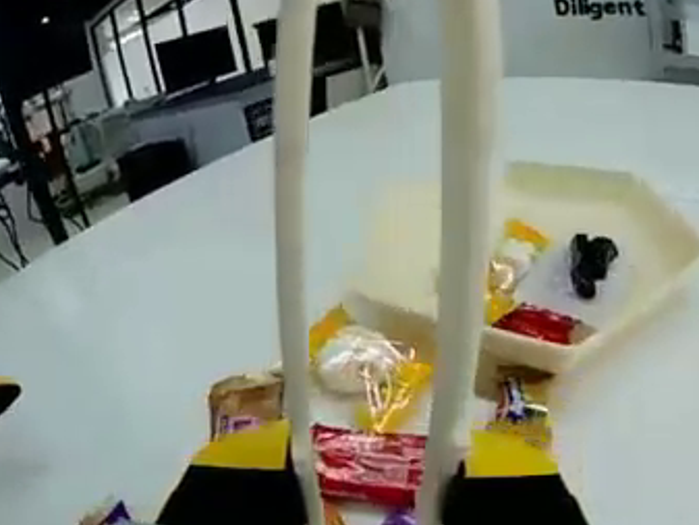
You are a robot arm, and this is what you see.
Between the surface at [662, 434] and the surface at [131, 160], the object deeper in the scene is the surface at [131, 160].
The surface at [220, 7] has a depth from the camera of 373.5 cm.
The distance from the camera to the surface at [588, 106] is 57.0 cm.
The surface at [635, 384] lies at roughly 16.2 cm from the camera.
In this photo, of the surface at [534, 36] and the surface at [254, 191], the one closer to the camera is the surface at [254, 191].
